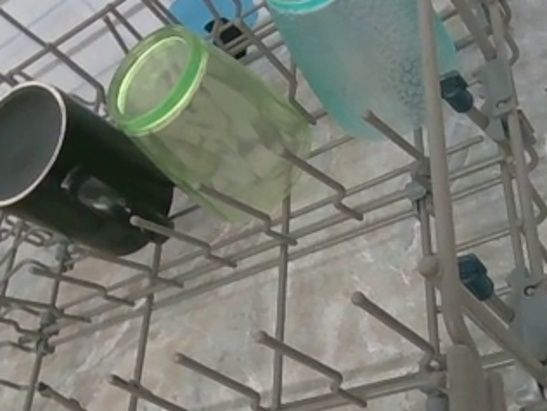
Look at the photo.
> To start with the rightmost of the two items in the image, which should the arm pick up, the black mug or the green tumbler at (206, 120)?
the green tumbler
> If the green tumbler should be pushed toward the black mug, do the fingers go on its right or left side in the camera image?
right
